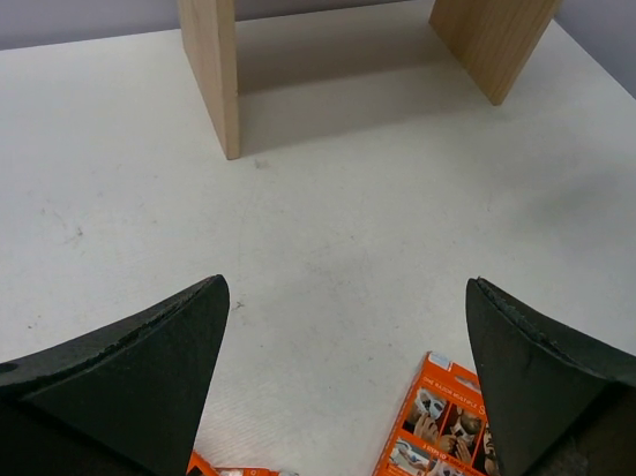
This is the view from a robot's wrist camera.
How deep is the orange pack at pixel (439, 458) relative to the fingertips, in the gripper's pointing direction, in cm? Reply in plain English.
The axial distance from the jaws to the orange pack at pixel (439, 458) is 0.9 centimeters.
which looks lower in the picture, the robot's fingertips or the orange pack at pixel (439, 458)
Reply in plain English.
The orange pack at pixel (439, 458) is lower in the picture.
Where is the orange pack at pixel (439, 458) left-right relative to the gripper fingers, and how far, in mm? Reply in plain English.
The lateral move that lines the hand up with the orange pack at pixel (439, 458) is 66 millimeters right.
